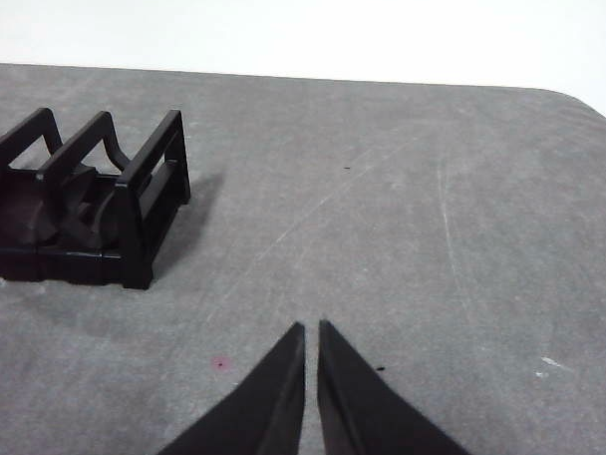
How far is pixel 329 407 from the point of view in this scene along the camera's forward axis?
100 millimetres

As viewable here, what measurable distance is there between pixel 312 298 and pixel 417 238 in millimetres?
112

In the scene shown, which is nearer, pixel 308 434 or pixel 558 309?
pixel 308 434

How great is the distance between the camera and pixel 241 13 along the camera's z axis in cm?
64.2

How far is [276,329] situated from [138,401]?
0.09 m

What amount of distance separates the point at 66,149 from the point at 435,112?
0.47 m

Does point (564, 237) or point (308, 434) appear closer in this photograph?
point (308, 434)

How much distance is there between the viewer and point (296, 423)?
10.2 centimetres

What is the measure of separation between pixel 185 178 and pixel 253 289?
0.13 meters

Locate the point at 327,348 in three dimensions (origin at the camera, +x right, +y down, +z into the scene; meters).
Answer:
(0.006, 0.028, 0.103)

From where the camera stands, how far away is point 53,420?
21.9 centimetres

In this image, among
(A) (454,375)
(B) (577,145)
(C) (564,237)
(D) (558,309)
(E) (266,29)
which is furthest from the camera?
(E) (266,29)

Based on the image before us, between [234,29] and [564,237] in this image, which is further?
[234,29]

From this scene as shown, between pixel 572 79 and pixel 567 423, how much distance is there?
63.1 centimetres

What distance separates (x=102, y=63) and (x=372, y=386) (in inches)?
28.58

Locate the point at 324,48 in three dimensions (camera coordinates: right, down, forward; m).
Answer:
(0.032, -0.265, 0.668)

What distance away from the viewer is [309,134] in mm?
518

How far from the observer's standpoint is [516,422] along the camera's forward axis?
231 mm

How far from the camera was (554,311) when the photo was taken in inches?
11.79

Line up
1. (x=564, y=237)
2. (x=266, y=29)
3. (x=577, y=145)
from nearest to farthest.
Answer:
(x=564, y=237)
(x=577, y=145)
(x=266, y=29)

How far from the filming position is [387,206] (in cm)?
39.8

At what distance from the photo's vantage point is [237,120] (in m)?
0.54

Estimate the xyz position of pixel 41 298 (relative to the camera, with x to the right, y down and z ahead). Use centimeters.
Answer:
(-16.4, 4.5, 28.6)
